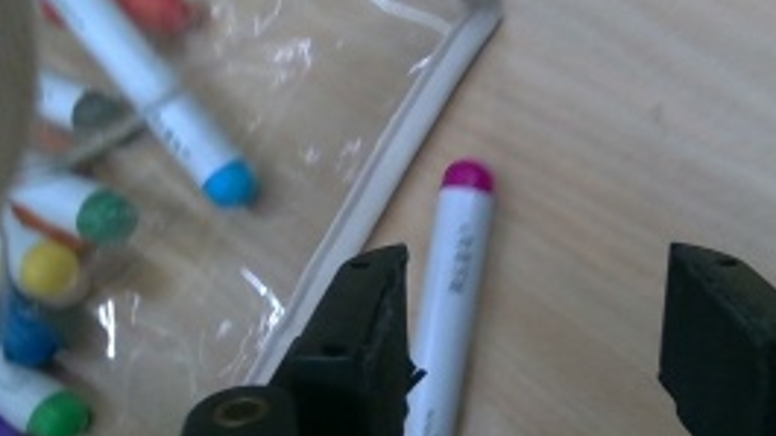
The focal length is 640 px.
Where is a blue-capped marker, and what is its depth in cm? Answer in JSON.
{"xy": [183, 124], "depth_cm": 17.7}
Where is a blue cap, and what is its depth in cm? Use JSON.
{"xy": [229, 185], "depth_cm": 17.8}
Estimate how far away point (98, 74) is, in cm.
20.5
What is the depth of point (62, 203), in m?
0.175
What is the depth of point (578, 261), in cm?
17.6
